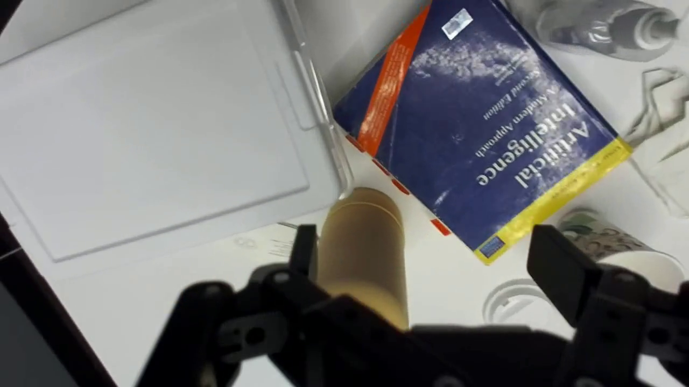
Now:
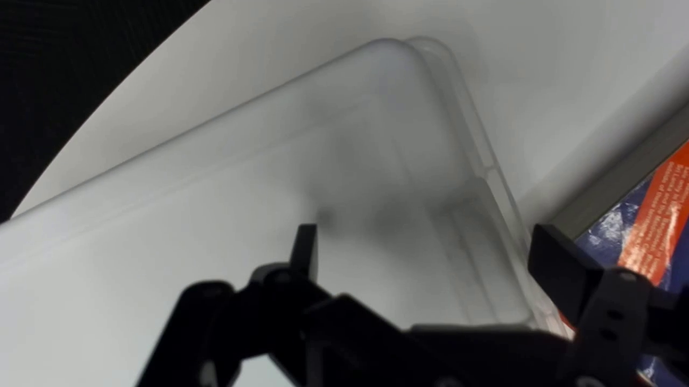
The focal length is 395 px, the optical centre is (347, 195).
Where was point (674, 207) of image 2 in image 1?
[397, 70]
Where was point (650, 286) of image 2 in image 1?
on the gripper
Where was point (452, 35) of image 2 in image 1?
out of view
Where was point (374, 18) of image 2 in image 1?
out of view
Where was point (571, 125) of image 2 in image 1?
[360, 16]
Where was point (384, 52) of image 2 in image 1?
out of view
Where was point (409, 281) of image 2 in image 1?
[220, 109]
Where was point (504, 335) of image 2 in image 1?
on the gripper
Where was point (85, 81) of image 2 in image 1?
out of view
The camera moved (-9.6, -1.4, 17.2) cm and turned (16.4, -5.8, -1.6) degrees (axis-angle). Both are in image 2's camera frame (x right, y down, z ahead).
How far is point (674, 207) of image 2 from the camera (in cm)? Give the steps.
In image 1: (397, 70)
Lens distortion: small
With the camera's turn undone = (397, 70) rotated by (-16.4, 5.8, 1.6) degrees = (437, 188)
Parallax in x = 437 − 674 = -237 px
Pixels from centre = 437 − 347 = 90 px
Depth = (focal length × move right − pixels from centre × move ahead) ÷ parallax = (395 × (-9.6) − 90 × 17.2) ÷ (-237) = (-3792 − 1548) ÷ (-237) = -5340 ÷ (-237) = 22.5 cm
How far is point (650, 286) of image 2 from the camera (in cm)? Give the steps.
In image 1: it moves with the camera, so can't triangulate
Depth by eye ≈ 11.3 cm
